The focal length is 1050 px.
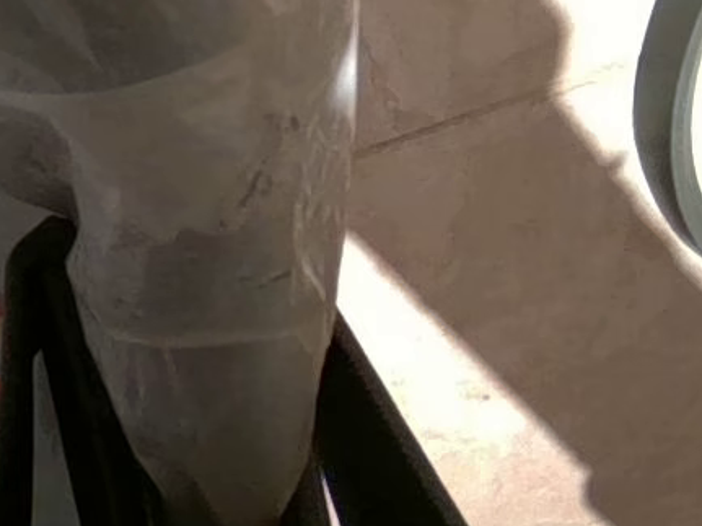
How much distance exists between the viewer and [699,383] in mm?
542

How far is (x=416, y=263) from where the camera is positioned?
44.5cm

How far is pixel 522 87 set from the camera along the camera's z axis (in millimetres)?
415

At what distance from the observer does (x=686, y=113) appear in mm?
444

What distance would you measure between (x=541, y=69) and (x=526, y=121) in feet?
0.067

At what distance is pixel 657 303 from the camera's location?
50.3 centimetres

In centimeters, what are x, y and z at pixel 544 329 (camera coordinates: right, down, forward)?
(8.0, 3.0, 48.9)

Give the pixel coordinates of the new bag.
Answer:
[188,201]

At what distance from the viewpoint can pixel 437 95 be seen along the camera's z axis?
1.328 ft

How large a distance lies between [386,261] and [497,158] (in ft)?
0.188

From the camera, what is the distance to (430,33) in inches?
15.31

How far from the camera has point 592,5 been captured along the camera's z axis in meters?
0.406

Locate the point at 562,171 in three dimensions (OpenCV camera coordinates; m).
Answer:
(0.079, -0.035, 0.444)
